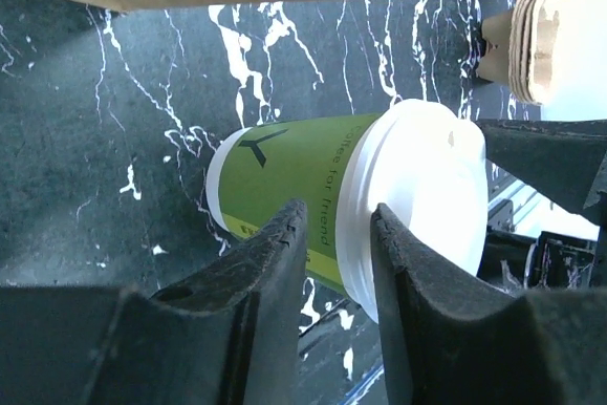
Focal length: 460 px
<question>Work out how far the gripper fingertips are from the white sip lid near 415,171.</question>
<answer>32mm</answer>
